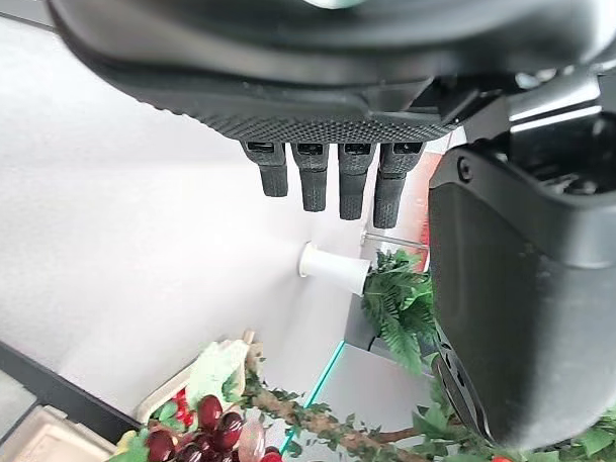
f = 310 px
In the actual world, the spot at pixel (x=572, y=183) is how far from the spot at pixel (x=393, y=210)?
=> 10.6 cm.
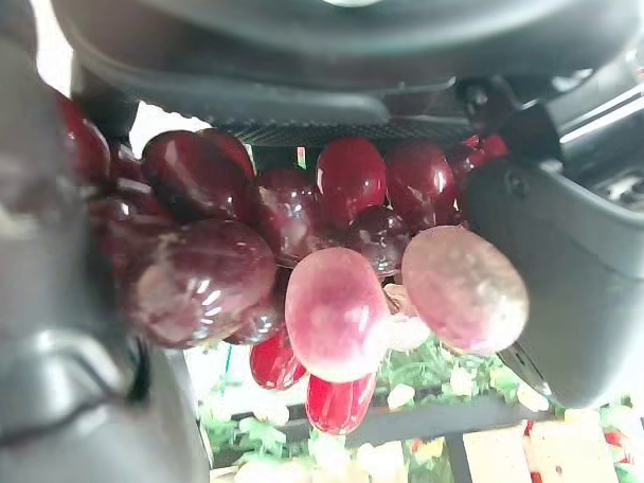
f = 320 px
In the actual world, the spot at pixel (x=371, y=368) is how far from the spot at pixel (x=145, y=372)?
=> 4.5 cm.
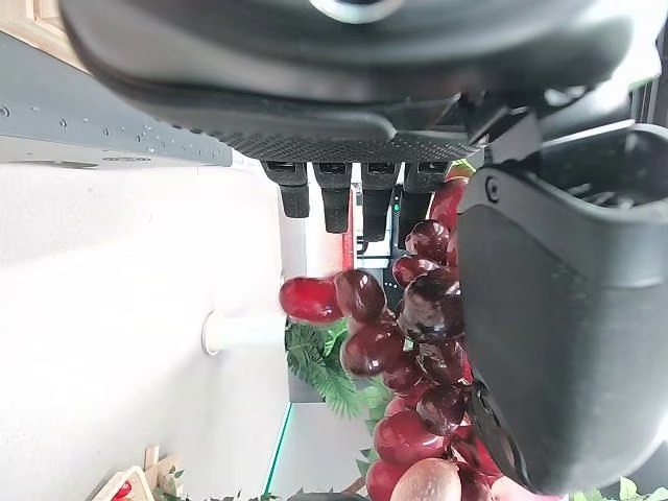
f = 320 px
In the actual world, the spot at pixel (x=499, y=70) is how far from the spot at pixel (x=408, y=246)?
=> 8.3 cm.
